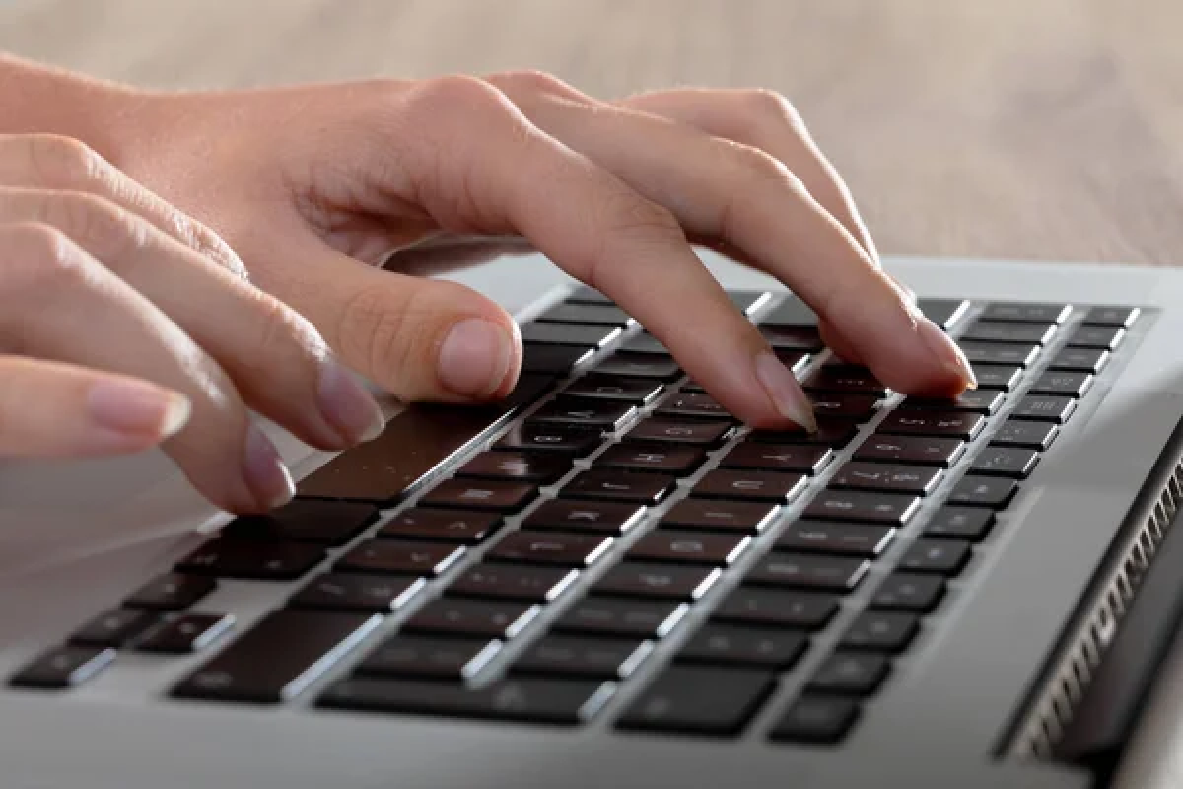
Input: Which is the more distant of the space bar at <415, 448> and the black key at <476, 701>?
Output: The space bar
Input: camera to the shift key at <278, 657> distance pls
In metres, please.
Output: 0.37 metres
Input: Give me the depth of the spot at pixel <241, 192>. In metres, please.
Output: 0.56 metres
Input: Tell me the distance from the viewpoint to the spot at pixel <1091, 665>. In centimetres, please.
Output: 36 centimetres
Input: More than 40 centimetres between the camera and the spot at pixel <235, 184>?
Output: Yes
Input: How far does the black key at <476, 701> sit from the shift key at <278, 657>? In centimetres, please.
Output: 3 centimetres
